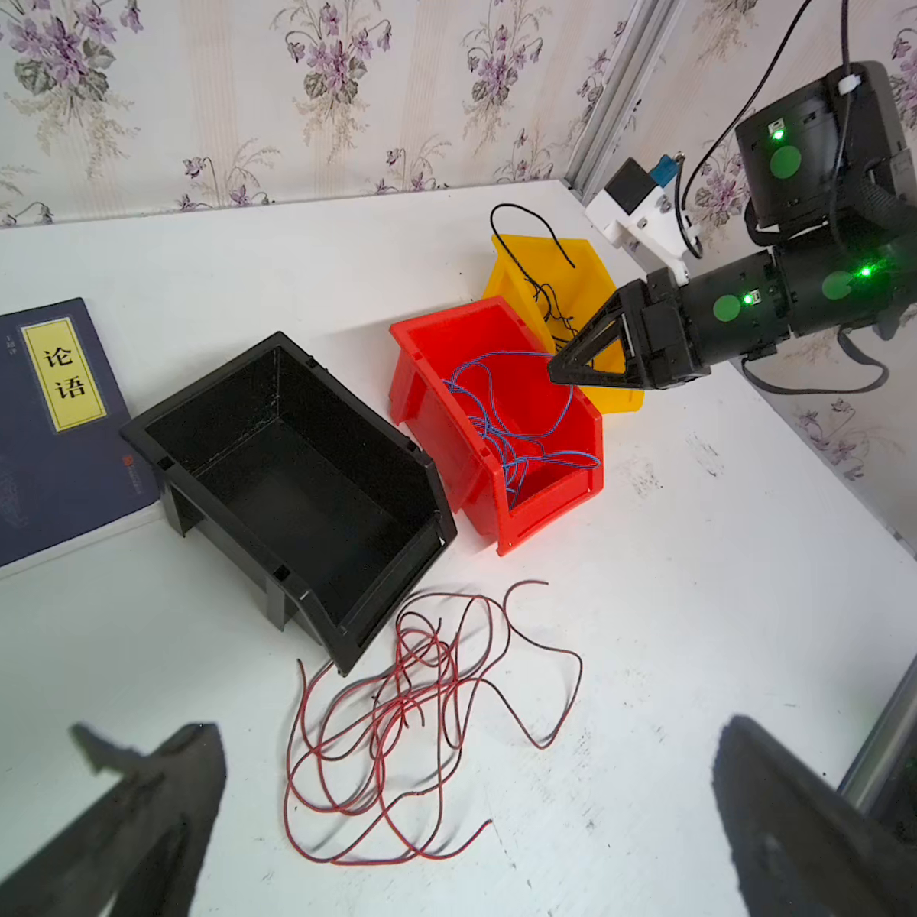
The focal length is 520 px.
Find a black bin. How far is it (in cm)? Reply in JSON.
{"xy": [293, 475], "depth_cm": 38.9}
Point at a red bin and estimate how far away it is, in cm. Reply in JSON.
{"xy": [477, 329], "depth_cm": 45.8}
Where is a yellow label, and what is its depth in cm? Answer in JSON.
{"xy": [75, 403], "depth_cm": 35.8}
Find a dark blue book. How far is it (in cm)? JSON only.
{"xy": [8, 469], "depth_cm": 32.4}
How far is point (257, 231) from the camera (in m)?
0.523
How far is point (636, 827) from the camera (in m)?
0.339
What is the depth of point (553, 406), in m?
0.432
